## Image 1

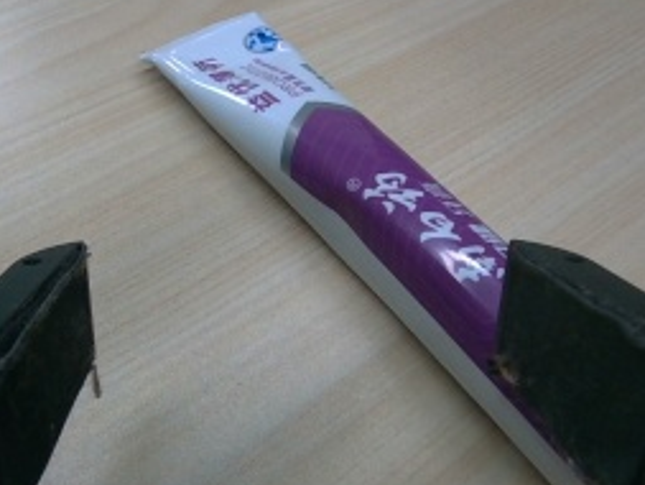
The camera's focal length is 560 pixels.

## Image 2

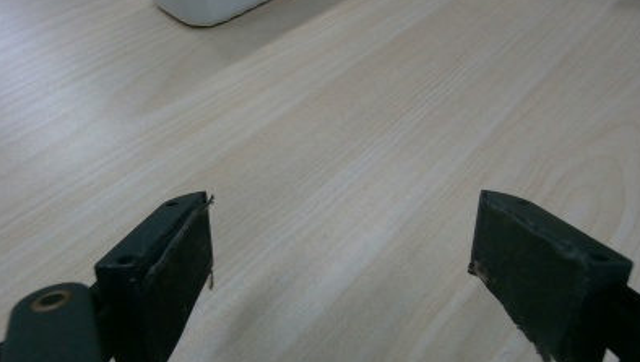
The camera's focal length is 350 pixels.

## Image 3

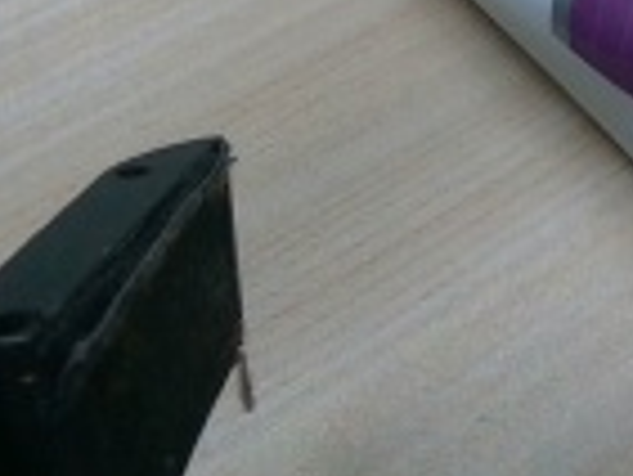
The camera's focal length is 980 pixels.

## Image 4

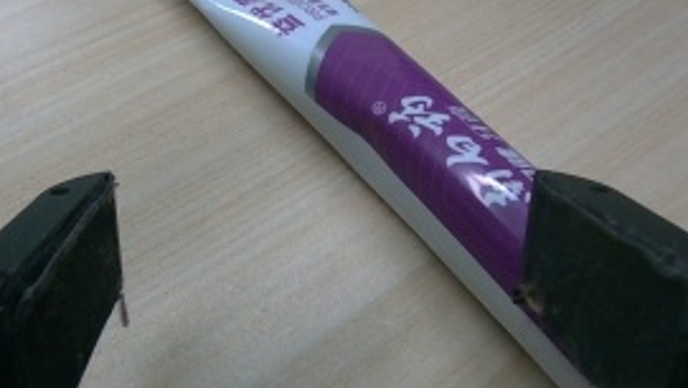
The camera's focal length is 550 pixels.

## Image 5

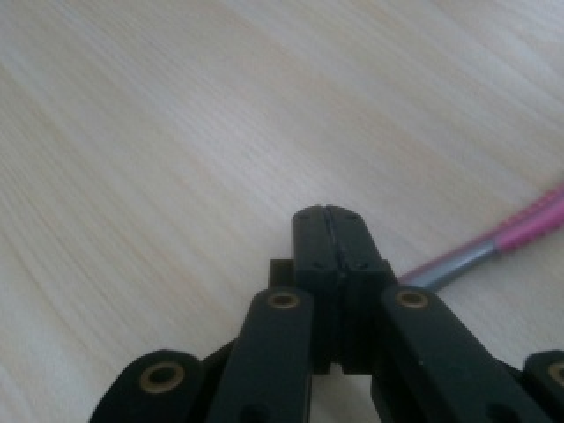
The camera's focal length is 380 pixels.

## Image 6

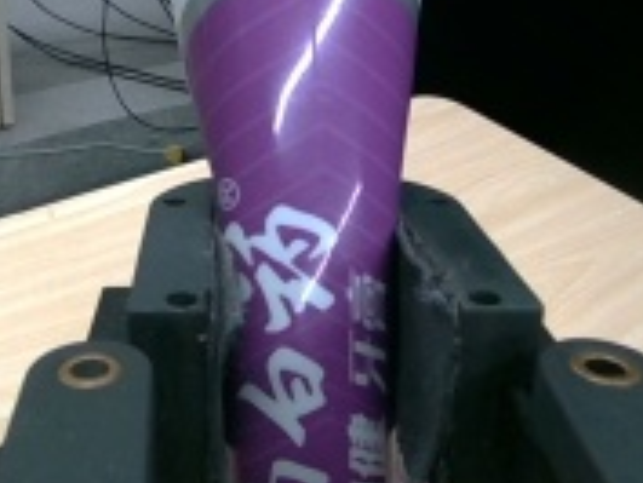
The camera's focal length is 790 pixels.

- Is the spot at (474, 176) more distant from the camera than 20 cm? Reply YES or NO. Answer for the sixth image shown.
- YES
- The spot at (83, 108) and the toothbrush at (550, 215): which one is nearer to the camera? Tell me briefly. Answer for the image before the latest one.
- That's the toothbrush at (550, 215).
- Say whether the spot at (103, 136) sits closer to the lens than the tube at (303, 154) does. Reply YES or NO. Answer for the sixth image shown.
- NO
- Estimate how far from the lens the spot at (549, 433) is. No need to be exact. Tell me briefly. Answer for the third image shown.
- Close to 13 cm.
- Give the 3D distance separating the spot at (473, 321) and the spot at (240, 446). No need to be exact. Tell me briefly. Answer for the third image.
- About 3 cm, straight-line.
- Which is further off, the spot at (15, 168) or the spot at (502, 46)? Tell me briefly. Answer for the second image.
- The spot at (502, 46) is the more distant one.
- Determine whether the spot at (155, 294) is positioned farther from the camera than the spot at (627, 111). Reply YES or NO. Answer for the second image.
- NO
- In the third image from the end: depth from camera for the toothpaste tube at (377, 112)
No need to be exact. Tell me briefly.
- Estimated at 13 cm.
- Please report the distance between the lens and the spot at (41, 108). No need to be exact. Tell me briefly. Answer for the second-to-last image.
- Estimated at 15 cm.
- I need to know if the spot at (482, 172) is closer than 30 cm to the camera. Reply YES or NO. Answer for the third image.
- YES
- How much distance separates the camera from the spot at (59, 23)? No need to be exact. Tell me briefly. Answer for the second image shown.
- It's roughly 22 cm from the lens.
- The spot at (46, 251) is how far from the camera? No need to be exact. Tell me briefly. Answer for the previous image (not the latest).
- It's roughly 13 cm from the lens.
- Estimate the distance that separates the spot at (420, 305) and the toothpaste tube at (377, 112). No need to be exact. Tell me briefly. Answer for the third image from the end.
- It's about 5 cm.
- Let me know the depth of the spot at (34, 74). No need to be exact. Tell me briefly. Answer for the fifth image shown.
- 15 cm from the camera.
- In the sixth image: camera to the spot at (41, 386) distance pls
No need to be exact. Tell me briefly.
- Somewhere near 7 cm.
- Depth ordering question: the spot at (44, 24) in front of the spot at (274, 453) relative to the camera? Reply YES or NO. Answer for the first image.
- NO
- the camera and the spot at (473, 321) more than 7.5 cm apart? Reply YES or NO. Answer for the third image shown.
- YES
